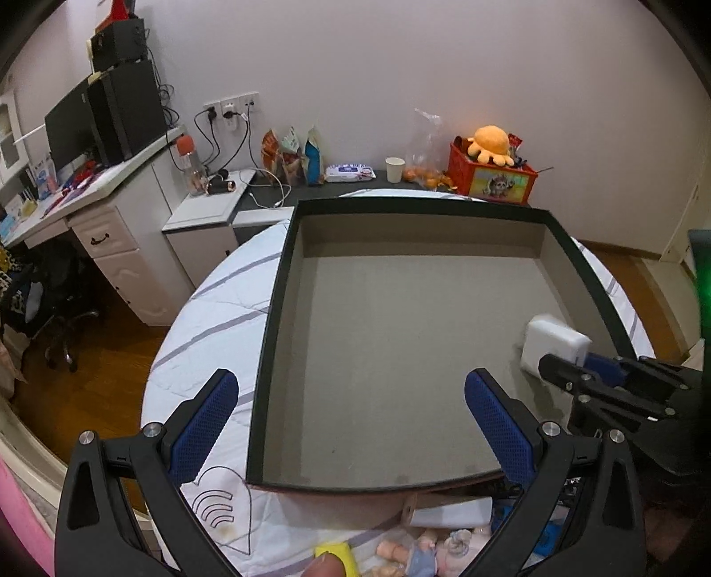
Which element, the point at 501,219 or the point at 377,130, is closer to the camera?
the point at 501,219

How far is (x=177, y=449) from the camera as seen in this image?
5.8 centimetres

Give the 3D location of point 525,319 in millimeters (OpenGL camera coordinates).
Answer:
(166, -25, -218)

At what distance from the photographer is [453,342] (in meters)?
0.21

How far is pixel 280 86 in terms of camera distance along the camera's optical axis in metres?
0.81

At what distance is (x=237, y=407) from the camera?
177mm

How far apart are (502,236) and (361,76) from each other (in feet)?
3.01

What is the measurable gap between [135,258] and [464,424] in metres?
1.03

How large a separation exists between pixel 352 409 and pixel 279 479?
7.0 cm

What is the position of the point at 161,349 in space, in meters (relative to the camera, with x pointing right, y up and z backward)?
(-0.178, -0.055, -0.213)

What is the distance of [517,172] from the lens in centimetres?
82.8

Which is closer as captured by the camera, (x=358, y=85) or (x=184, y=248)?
(x=358, y=85)

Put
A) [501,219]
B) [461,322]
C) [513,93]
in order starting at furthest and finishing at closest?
[513,93] > [501,219] > [461,322]

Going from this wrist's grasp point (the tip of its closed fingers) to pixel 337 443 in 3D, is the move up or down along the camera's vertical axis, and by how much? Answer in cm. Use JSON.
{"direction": "down", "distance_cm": 6.5}

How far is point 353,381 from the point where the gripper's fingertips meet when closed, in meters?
0.07

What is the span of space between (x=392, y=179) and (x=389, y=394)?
990 mm

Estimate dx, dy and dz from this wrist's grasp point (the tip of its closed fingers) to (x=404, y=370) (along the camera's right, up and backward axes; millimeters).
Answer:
(41, -23, -65)

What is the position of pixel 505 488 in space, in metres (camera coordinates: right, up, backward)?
(0.099, -0.125, -0.119)

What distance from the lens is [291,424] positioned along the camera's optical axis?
0.17 m

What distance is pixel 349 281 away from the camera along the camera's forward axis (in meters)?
0.25

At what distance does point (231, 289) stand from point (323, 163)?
3.208 feet

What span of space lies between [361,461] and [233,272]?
0.22m

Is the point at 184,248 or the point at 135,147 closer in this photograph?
the point at 135,147

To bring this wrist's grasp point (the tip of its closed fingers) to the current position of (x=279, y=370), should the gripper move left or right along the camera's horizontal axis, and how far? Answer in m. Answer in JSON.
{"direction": "left", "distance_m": 0.046}

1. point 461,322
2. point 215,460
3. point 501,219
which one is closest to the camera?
point 215,460

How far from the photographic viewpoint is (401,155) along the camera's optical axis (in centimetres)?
103.8

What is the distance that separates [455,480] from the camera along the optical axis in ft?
0.33
